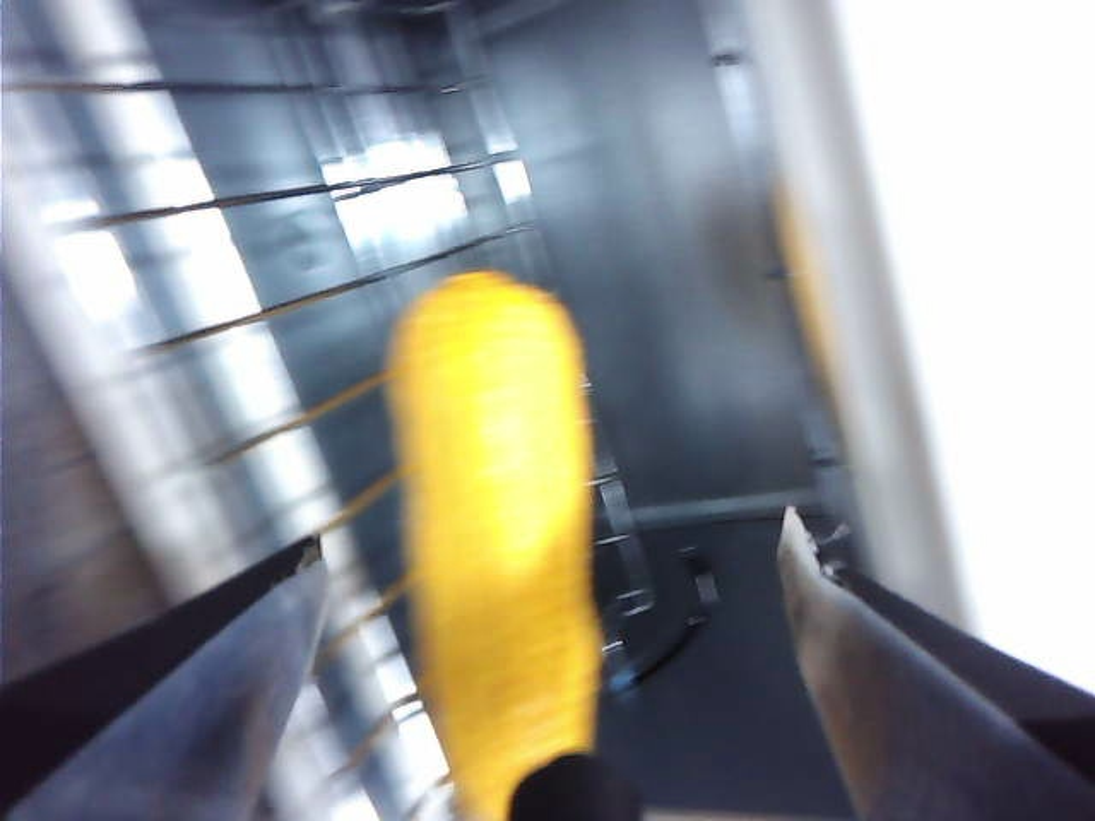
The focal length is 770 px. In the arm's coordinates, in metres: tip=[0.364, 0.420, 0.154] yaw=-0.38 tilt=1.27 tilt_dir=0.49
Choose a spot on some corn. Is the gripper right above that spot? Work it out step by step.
Corn: at (498, 548)
Where the gripper would land: (64, 611)
Gap right in the picture ≈ 0.041 m
Gap up in the picture ≈ 0.015 m
Picture right, in the arm's axes = (cos(yaw), sin(yaw)) = (cos(-0.38), sin(-0.38)) = (0.929, -0.371)
Picture up, in the arm's axes = (-sin(yaw), cos(yaw)) = (0.371, 0.929)
Move = gap right * picture right + gap up * picture up = 0.041 * (0.929, -0.371) + 0.015 * (0.371, 0.929) = (0.044, -0.001) m
New position = tip + move = (0.364, 0.420) + (0.044, -0.001) = (0.408, 0.419) m
Distance to move = sqrt(0.044^2 + (-0.001)^2) = 0.044 m
Lined up (within 0.02 m)? 0.044 >= 0.02, so no
